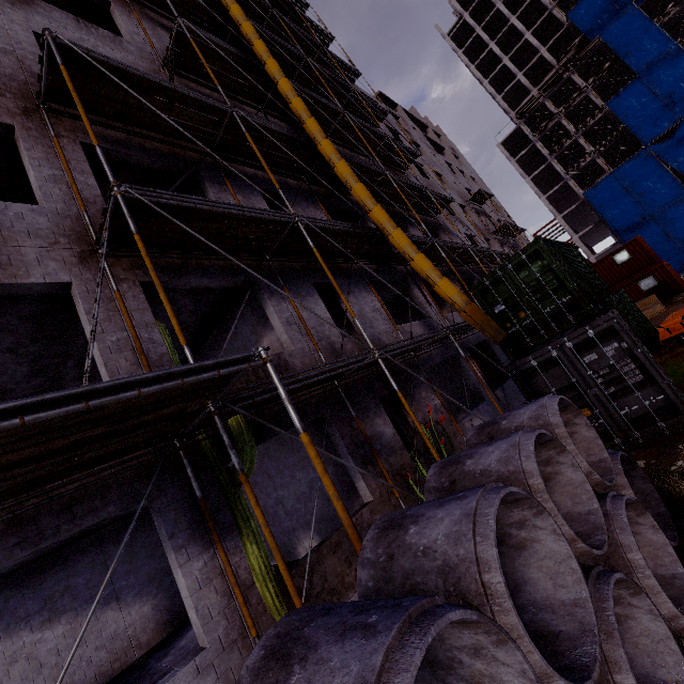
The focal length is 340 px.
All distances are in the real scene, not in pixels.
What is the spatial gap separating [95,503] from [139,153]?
8452 millimetres

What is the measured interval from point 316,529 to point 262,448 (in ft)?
9.57

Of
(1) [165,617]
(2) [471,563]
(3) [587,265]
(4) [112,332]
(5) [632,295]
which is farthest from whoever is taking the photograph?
(5) [632,295]

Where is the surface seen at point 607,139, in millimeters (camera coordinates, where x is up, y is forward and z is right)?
(27759, 46875, 36401)

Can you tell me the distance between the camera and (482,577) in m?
2.08

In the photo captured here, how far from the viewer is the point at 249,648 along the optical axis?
195 inches

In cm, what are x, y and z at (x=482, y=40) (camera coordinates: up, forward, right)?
(5473, 6200, 2548)

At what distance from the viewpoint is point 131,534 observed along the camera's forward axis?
11109 mm

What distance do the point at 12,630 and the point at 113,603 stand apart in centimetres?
219

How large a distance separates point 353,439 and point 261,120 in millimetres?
9652

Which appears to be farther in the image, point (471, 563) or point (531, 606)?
point (531, 606)

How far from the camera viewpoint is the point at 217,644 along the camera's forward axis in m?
4.77

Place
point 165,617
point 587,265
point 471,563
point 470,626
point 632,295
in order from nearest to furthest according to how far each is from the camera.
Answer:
point 470,626, point 471,563, point 165,617, point 587,265, point 632,295

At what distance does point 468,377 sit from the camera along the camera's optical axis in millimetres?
14078

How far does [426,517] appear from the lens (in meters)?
2.66

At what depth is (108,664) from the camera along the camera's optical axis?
369 inches

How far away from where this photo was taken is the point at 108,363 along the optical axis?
5785 millimetres

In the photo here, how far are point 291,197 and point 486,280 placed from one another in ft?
24.6

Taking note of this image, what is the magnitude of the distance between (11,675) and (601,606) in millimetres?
13101

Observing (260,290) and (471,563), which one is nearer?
(471,563)

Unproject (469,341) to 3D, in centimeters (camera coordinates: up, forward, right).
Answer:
(2, 1585, 592)

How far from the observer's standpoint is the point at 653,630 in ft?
9.52

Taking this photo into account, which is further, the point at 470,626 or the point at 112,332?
the point at 112,332
